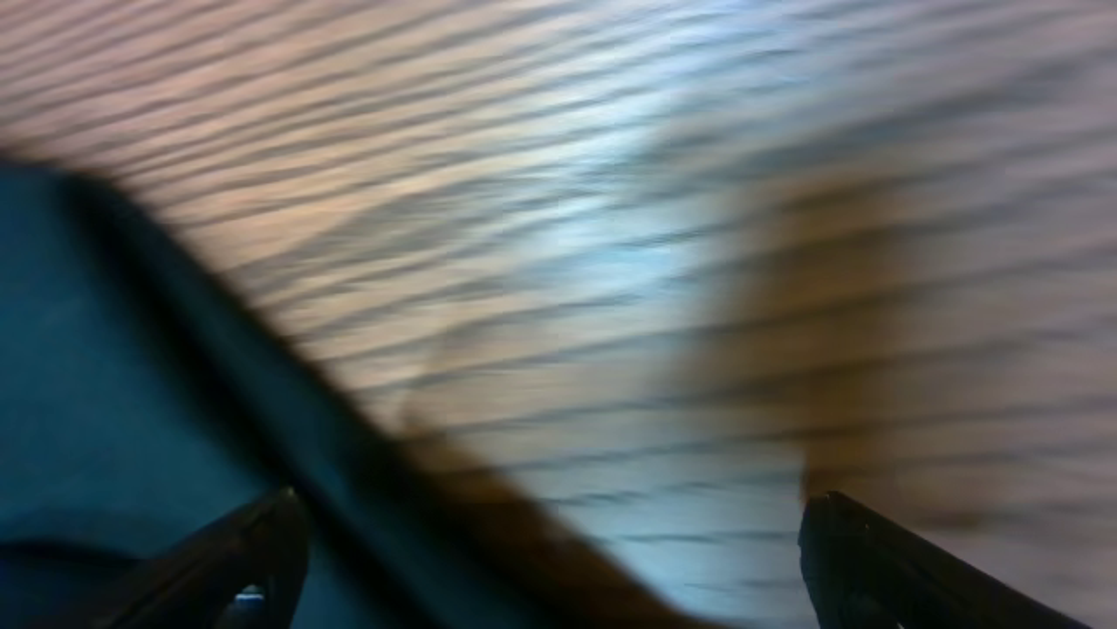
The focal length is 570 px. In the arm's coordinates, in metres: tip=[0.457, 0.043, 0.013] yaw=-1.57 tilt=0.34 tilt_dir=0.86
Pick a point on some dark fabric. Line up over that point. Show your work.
Dark fabric: pixel (168, 416)
Where the gripper would land: (579, 464)
Gap right in the picture ~ -0.102 m
Gap up in the picture ~ -0.001 m
Picture right, in the arm's axes = (cos(yaw), sin(yaw)) = (cos(-1.57), sin(-1.57)) = (0.001, -1.000)
Picture up, in the arm's axes = (-sin(yaw), cos(yaw)) = (1.000, 0.001)
Move = gap right * picture right + gap up * picture up = -0.102 * (0.001, -1.000) + (-0.001) * (1.000, 0.001) = (-0.001, 0.102) m
Target = tip + move = (0.457, 0.043) + (-0.001, 0.102) = (0.456, 0.145) m
Length of the move = sqrt((-0.001)**2 + 0.102**2) = 0.102 m
Lined up already (within 0.02 m)? 0.102 >= 0.02, so no
